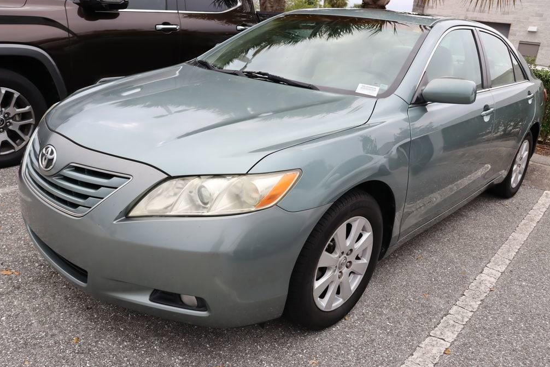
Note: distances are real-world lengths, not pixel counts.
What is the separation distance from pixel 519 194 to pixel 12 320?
15.2 feet

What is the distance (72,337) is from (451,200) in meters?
2.47

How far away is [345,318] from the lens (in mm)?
2764

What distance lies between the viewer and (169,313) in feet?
6.98

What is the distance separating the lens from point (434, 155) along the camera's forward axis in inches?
118

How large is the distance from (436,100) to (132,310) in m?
1.91

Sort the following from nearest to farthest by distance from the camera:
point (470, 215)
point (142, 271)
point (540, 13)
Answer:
point (142, 271)
point (470, 215)
point (540, 13)

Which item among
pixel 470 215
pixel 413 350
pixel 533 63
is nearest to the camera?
pixel 413 350

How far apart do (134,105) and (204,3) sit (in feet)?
10.7

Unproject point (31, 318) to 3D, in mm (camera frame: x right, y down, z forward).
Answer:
(-1171, 651, 2494)

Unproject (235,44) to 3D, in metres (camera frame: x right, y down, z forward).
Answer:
(-0.28, -1.00, 3.70)

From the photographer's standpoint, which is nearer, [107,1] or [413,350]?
[413,350]

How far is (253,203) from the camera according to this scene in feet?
6.75

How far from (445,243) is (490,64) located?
4.53ft

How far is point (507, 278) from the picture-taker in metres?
3.42

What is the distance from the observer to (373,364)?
2428 millimetres

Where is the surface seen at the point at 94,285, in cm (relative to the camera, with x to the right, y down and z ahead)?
(-76, 43, 217)

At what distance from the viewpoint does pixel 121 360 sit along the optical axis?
7.44ft

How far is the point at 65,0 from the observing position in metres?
4.41

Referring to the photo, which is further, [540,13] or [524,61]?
[540,13]

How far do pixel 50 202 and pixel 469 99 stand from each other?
7.19 ft

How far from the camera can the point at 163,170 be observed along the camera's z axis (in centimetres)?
207
